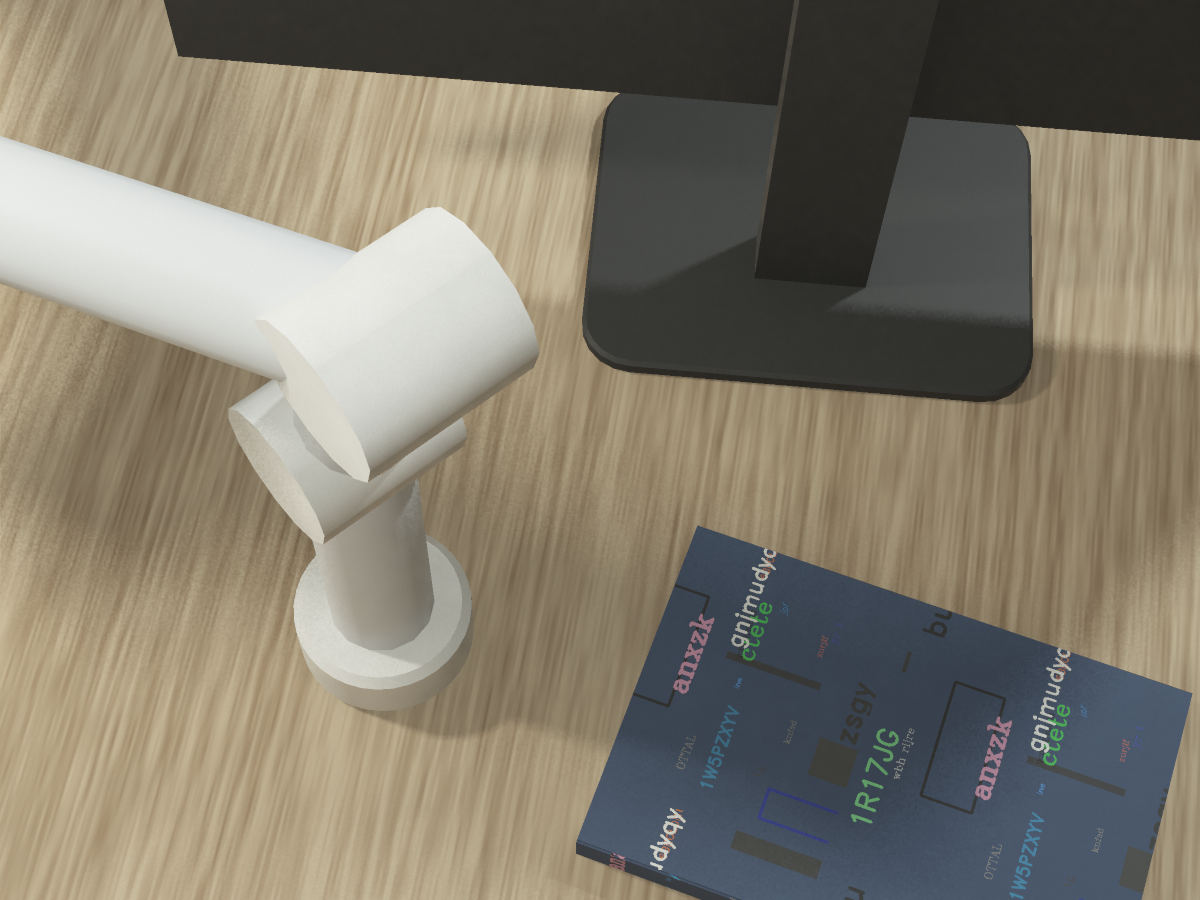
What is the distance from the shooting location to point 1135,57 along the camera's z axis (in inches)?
34.25

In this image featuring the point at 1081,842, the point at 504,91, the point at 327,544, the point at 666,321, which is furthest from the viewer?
the point at 504,91

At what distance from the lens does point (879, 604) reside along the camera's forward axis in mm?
915

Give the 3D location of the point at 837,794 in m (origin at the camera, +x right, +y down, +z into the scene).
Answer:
(0.102, 0.148, 0.873)

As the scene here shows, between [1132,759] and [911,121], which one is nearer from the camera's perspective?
[1132,759]

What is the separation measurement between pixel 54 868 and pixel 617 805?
0.796 feet

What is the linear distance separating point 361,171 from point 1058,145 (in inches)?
14.19

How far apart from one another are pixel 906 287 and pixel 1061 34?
0.176m

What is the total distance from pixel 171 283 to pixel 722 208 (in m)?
0.447

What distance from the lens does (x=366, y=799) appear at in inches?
34.93

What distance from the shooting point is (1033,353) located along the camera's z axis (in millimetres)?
997

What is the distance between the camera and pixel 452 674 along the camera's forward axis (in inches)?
35.55

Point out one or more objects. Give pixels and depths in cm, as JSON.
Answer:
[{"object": "book", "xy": [874, 749], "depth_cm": 88.3}]

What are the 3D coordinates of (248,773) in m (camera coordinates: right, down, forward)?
(-0.154, 0.142, 0.892)

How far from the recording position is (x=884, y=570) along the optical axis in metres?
0.942

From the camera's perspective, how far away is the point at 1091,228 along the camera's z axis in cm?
103.1

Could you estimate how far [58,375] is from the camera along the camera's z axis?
3.219 feet
